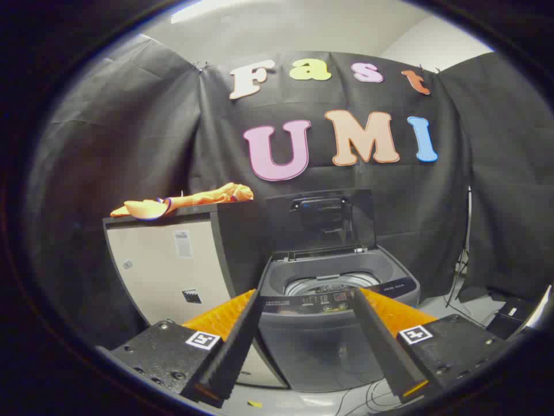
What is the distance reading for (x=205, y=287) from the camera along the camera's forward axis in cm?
37.0

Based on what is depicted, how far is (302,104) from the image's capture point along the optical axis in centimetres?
77.1

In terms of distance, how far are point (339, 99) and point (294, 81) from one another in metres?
0.264

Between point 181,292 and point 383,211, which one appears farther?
point 383,211

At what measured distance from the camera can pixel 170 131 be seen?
2.545 ft

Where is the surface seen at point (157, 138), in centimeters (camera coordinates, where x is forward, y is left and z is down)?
(72.8, 59.9, -38.8)

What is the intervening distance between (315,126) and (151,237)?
78.8 centimetres

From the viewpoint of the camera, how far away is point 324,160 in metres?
0.779

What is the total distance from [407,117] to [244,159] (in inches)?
34.15

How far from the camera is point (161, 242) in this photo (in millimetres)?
369

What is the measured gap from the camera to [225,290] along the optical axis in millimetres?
363

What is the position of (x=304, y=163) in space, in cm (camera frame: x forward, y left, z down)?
(79.1, -11.6, -22.0)

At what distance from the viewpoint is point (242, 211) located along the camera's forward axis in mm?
468

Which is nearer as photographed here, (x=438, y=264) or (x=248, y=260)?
(x=248, y=260)

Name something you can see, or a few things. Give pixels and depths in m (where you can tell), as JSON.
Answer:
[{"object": "top-loading washing machine", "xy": [333, 323]}, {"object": "adjacent cabinet", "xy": [171, 266], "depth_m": 0.375}]

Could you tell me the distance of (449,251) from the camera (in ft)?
2.376

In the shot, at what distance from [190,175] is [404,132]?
1.112 m
